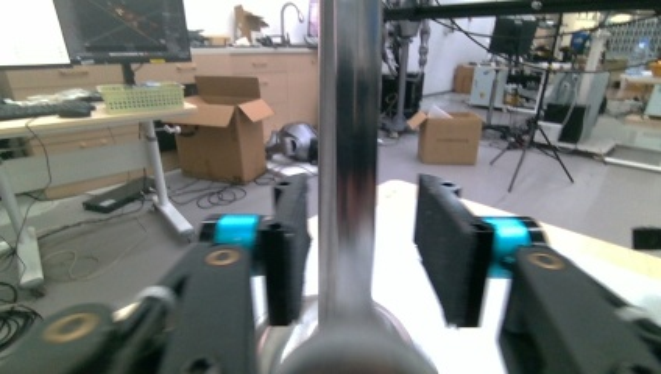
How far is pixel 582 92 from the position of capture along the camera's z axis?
2.867 meters

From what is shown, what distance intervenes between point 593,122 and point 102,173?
378.3 cm

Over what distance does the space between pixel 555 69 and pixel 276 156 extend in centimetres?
254.2

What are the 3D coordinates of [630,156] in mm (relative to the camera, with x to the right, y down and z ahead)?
(2522, -257, 2824)

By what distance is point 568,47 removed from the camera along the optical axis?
335.2 centimetres

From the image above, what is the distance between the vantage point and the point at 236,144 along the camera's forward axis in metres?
2.159

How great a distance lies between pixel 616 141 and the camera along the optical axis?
3.213 metres

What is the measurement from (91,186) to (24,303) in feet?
3.257

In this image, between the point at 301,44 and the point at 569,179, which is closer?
the point at 569,179

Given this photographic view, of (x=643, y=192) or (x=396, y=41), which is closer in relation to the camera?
(x=643, y=192)

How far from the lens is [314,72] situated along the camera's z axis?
310.8 centimetres

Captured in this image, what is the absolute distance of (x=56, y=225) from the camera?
1745mm

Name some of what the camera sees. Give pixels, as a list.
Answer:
- handle (348,156)

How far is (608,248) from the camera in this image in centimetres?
45.7

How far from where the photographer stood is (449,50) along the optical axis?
14.678 feet

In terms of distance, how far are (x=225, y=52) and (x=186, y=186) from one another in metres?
1.066

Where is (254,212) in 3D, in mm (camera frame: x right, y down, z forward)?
(-431, 145, 1925)

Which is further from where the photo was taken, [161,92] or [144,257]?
[144,257]
